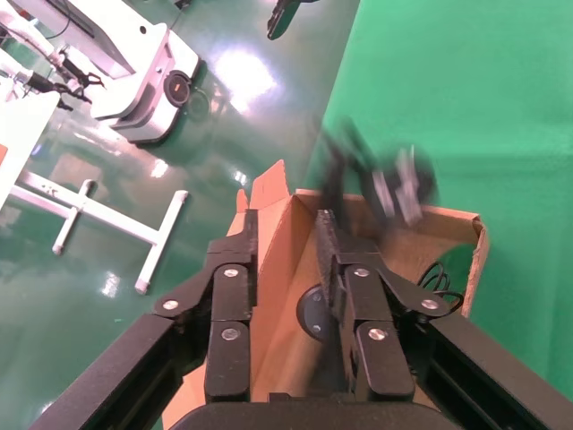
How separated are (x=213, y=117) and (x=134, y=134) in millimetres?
497

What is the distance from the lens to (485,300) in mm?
317

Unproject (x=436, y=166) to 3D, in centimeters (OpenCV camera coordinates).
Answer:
(14.4, -4.7, 38.4)

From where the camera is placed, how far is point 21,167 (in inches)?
44.69

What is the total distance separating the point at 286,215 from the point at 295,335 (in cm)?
12.0

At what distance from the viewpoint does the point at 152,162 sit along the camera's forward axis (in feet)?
7.131

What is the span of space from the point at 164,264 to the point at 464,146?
162.4 centimetres

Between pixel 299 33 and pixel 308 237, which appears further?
pixel 299 33

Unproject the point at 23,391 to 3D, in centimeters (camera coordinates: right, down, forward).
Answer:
(-138.6, 93.3, 195.0)

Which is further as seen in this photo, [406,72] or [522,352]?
[406,72]

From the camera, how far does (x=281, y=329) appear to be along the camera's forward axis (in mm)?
398

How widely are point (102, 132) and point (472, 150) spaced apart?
9.077 ft

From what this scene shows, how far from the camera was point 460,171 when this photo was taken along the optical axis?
1.212ft

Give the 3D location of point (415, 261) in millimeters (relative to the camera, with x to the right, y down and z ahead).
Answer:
(115, 41, 355)

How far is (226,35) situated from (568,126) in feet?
7.450

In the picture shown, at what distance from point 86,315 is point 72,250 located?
1.613ft

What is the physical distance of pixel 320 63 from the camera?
5.810 ft

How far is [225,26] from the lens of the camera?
2.337 meters

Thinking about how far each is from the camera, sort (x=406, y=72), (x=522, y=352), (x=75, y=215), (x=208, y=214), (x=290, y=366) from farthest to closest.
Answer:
(x=75, y=215), (x=208, y=214), (x=406, y=72), (x=290, y=366), (x=522, y=352)

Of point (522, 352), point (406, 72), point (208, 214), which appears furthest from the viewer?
point (208, 214)

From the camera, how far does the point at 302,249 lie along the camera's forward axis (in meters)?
0.417

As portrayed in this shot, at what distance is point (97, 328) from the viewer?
1.841 m

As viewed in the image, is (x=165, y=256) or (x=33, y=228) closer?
(x=165, y=256)
